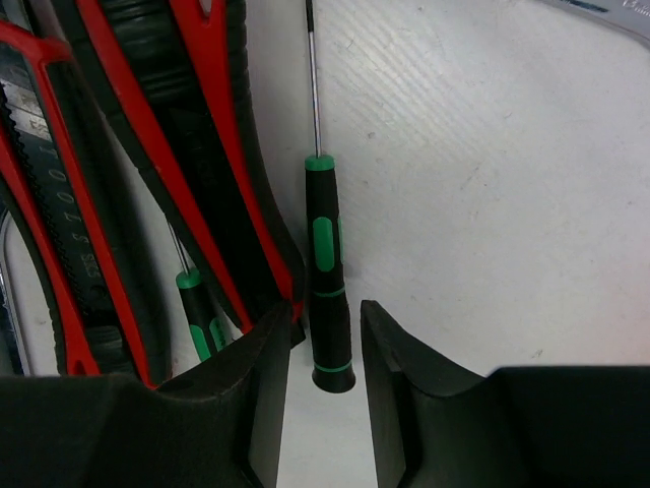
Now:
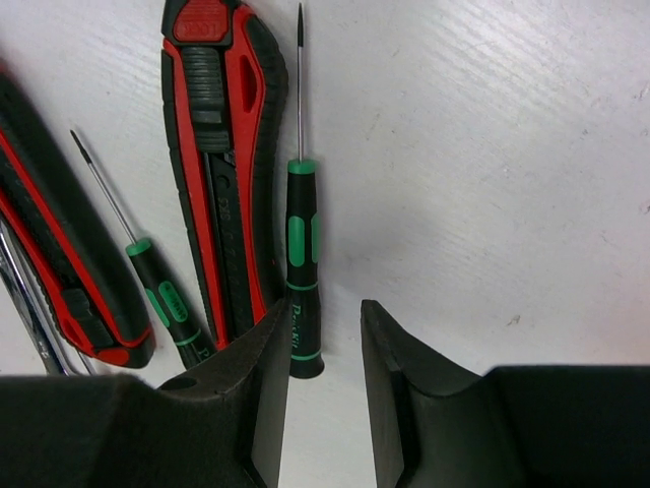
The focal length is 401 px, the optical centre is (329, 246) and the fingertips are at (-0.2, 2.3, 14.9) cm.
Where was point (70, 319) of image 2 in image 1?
[86, 360]
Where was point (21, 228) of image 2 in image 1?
[50, 249]
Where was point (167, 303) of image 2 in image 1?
[214, 340]
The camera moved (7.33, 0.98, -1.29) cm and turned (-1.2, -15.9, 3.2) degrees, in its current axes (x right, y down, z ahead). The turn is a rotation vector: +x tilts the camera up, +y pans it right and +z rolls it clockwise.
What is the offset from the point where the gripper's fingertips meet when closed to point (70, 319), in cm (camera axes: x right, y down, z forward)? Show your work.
Same point in image 1: (86, 360)
Lens distortion: small
With the camera's turn undone = (86, 360) rotated by (1.2, 15.9, -3.2) degrees = (225, 348)
Disparity in x = 225 - 70 = 155 px
Pixels from centre = 225 - 329 = -104 px
Depth = (focal length · move right - pixels from centre · move ahead) / disparity = (401 · 7.33 - (-104) · (-1.29)) / 155 = (2939.33 - 134.16) / 155 = 2805.17 / 155 = 18.1 cm
Right of the camera ≈ -11.9 cm
Down from the camera ≈ 3.3 cm
Offset = (right, down, depth) - fingertips = (-11.9, 3.3, 18.1) - (-0.2, 2.3, 14.9) = (-11.7, 1.0, 3.2) cm
Between the fingers? no
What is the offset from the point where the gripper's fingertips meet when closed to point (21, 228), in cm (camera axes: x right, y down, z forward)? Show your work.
Same point in image 1: (50, 249)
Lens distortion: small
With the camera's turn undone = (50, 249) rotated by (1.2, 15.9, -3.2) degrees = (192, 251)
Disparity in x = 192 - 21 = 171 px
Pixels from centre = 192 - 329 = -137 px
Depth = (focal length · move right - pixels from centre · move ahead) / disparity = (401 · 7.33 - (-137) · (-1.29)) / 171 = (2939.33 - 176.73) / 171 = 2762.6 / 171 = 16.2 cm
Right of the camera ≈ -12.7 cm
Down from the camera ≈ -0.8 cm
Offset = (right, down, depth) - fingertips = (-12.7, -0.8, 16.2) - (-0.2, 2.3, 14.9) = (-12.5, -3.1, 1.3) cm
Between the fingers? no
